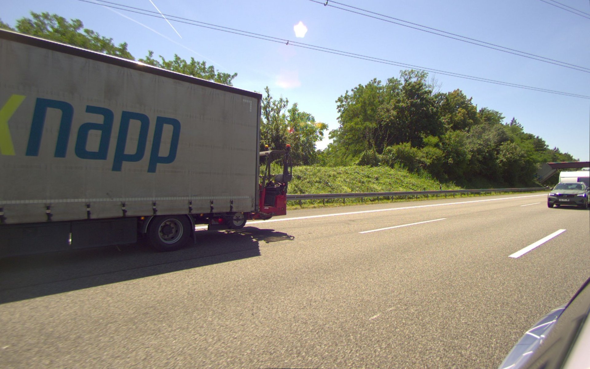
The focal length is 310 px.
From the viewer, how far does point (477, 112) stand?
56849 mm

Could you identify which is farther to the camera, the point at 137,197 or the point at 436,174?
the point at 436,174

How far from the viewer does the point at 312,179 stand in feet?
78.5

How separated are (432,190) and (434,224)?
1903 centimetres

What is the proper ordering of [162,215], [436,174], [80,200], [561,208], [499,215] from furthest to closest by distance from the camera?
[436,174], [561,208], [499,215], [162,215], [80,200]

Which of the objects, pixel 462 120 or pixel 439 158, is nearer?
pixel 439 158

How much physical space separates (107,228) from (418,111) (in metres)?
46.3

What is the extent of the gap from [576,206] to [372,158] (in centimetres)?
2265

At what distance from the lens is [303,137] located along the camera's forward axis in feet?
119

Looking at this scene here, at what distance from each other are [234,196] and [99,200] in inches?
111

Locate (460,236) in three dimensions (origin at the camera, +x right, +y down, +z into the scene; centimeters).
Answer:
(456, 144, 822)

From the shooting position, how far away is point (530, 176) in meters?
68.9

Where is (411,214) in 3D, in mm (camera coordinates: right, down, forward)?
(5439, 1456, 13806)

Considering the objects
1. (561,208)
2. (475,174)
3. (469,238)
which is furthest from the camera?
(475,174)

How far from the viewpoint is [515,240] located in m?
7.80

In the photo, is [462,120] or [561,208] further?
[462,120]

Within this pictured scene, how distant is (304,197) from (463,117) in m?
49.8

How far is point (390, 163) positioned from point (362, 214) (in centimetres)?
2771

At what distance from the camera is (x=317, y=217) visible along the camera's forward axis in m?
12.6

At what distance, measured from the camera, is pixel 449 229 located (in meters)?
9.46

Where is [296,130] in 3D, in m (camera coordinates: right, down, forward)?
(0.51, -4.46, 28.18)

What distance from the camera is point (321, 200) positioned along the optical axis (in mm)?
21024

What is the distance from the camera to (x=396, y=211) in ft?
49.7
